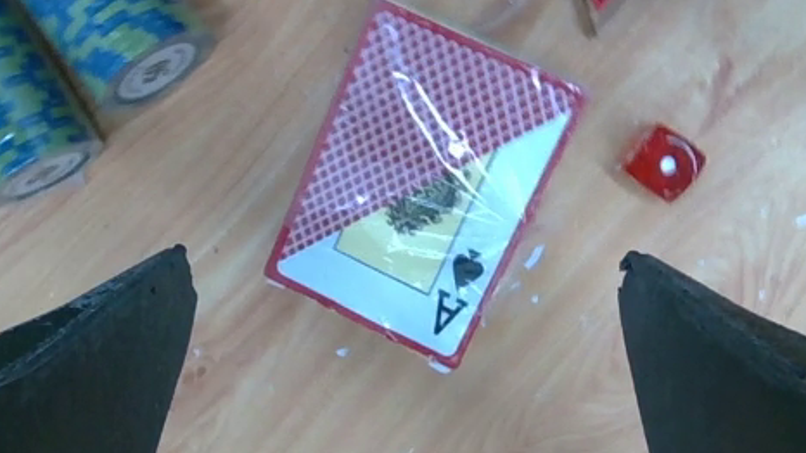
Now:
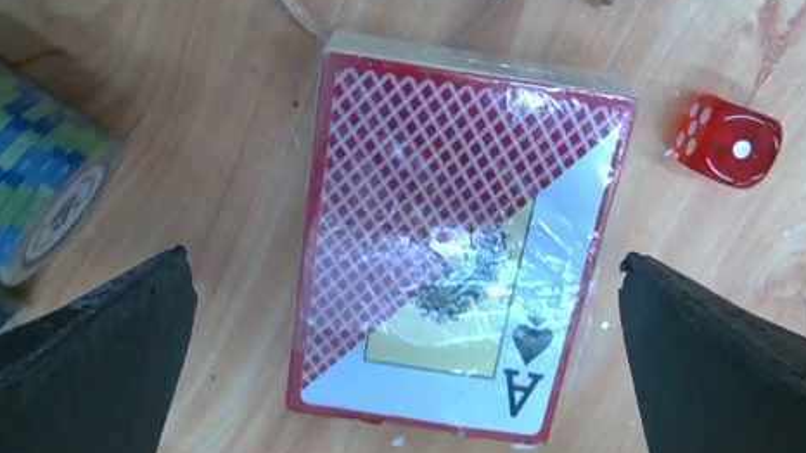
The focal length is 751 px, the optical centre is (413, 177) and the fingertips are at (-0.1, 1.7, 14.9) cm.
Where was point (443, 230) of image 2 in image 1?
[421, 156]
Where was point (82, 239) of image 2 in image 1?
[159, 108]
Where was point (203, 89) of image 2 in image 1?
[283, 22]
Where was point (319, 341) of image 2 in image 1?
[304, 222]
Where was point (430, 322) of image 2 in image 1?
[392, 231]
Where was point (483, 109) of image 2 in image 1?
[474, 68]
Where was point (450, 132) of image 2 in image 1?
[446, 79]
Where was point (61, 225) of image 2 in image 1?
[150, 82]
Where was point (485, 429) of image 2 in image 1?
[409, 338]
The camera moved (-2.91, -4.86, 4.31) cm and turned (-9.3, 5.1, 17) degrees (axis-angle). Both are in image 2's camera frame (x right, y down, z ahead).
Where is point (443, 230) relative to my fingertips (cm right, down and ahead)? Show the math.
Match in image 1: (421, 156)
Lens distortion: small
Without the rotation = (421, 156) rotated by (9.3, -5.1, -17) degrees = (330, 42)
Parallax in y = 42 - 230 = -188 px
Pixels from centre = 42 - 177 = -135 px
Depth = (focal length * move down - pixels from centre * move ahead) / parallax = (751 * (-4.86) - (-135) * 4.31) / (-188) = (-3649.86 - (-581.85)) / (-188) = -3068.01 / (-188) = 16.3 cm
Right of the camera = (x - centre x) * depth / focal length = (443 - 413) * 16.3 / 751 = 0.7 cm
Down from the camera = (y - centre y) * depth / focal length = (230 - 177) * 16.3 / 751 = 1.2 cm
From the fingertips = (right, down, depth) - fingertips = (0.7, 1.2, 16.3) - (-0.1, 1.7, 14.9) = (0.8, -0.5, 1.4) cm
Would closing now pinch that exact spot? maybe
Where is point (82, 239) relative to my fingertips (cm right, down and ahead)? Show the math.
Match in image 1: (159, 108)
Lens distortion: small
Without the rotation = (159, 108) rotated by (9.3, -5.1, -17) degrees = (48, 72)
Parallax in y = 72 - 239 = -167 px
Pixels from centre = 72 - 177 = -105 px
Depth = (focal length * move down - pixels from centre * move ahead) / parallax = (751 * (-4.86) - (-105) * 4.31) / (-167) = (-3649.86 - (-452.55)) / (-167) = -3197.31 / (-167) = 19.1 cm
Right of the camera = (x - centre x) * depth / focal length = (82 - 413) * 19.1 / 751 = -8.4 cm
Down from the camera = (y - centre y) * depth / focal length = (239 - 177) * 19.1 / 751 = 1.6 cm
From the fingertips = (right, down, depth) - fingertips = (-8.4, 1.6, 19.1) - (-0.1, 1.7, 14.9) = (-8.3, -0.1, 4.2) cm
Would closing now pinch that exact spot? no
